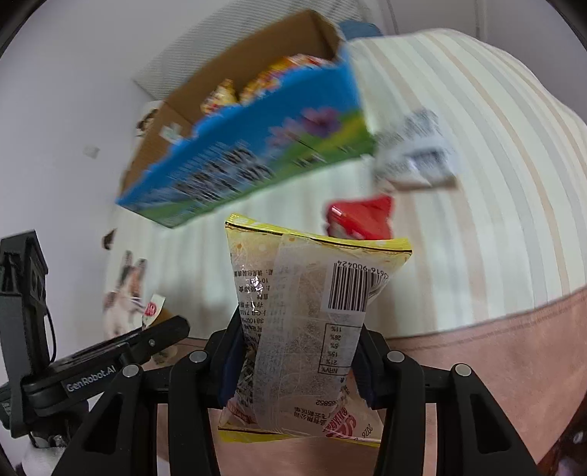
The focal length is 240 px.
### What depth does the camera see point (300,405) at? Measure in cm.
8.6 cm

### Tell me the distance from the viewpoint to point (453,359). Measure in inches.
5.5 in

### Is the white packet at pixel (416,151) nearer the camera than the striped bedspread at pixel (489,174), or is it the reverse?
the striped bedspread

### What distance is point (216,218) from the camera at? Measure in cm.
29.6 cm

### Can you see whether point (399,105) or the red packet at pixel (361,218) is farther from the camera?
point (399,105)

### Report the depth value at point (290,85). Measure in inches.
6.0 in

